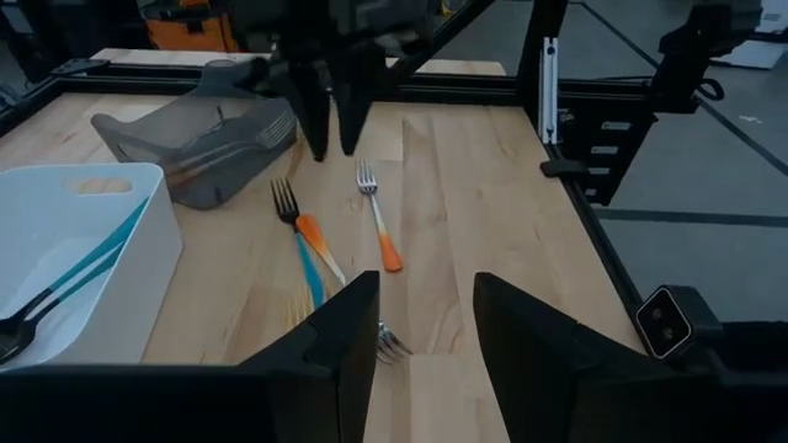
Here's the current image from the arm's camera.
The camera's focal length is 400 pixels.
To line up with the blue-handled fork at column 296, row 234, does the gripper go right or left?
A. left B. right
A
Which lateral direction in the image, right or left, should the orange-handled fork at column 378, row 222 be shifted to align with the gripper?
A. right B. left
A
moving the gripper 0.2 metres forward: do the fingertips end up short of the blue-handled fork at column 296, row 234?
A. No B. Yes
B
